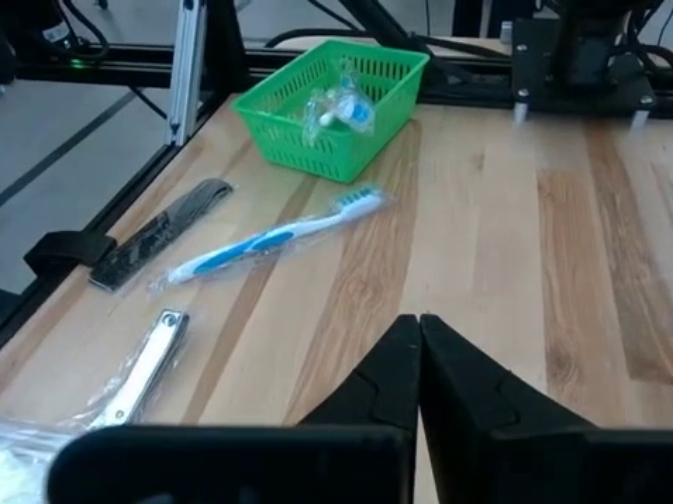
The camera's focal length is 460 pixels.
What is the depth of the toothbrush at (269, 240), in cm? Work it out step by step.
Physical span ~ 16.7 cm
Opposite edges: (168, 283), (383, 193)
Span in the image = sqrt((383 - 168)**2 + (283 - 193)**2) = 233 px
Depth = focal length * physical span / span in the image = 460 * 16.7 / 233 = 33.0 cm
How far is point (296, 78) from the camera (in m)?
0.417
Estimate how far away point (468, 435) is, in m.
0.066
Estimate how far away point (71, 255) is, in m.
0.320
